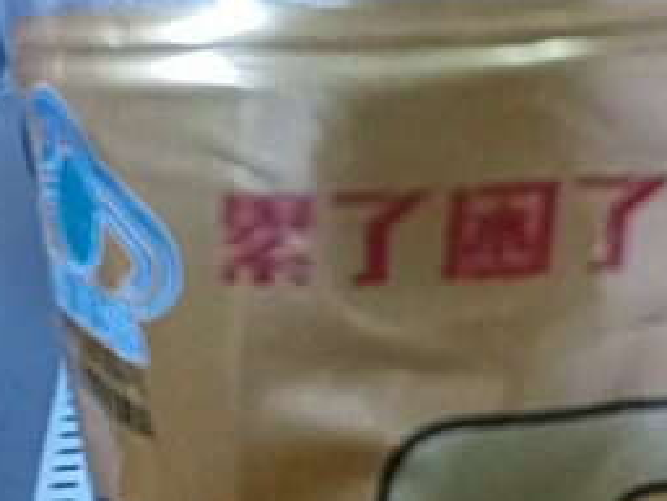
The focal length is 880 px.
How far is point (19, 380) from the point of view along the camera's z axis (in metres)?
0.532

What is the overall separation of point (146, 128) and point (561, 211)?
1.01 inches

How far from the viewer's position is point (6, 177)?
2.227 ft

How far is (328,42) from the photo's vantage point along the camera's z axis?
49 mm

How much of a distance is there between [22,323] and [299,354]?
21.74 inches

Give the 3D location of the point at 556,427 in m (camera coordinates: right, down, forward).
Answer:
(0.014, 0.011, 0.053)

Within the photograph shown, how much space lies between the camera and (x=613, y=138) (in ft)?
0.161

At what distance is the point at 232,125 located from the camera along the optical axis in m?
0.051

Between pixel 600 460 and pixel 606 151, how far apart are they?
20 millimetres

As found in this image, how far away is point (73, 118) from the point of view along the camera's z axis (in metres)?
0.056

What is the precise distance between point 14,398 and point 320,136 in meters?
0.523

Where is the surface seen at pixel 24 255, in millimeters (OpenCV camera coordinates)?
(-221, 8, 608)

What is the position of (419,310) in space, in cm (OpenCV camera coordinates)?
(0.5, 0.4, 5.2)

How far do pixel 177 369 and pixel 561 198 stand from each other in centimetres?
2.7

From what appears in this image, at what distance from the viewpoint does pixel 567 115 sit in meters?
0.049

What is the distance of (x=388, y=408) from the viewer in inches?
2.13

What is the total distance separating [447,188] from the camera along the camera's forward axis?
5.0cm
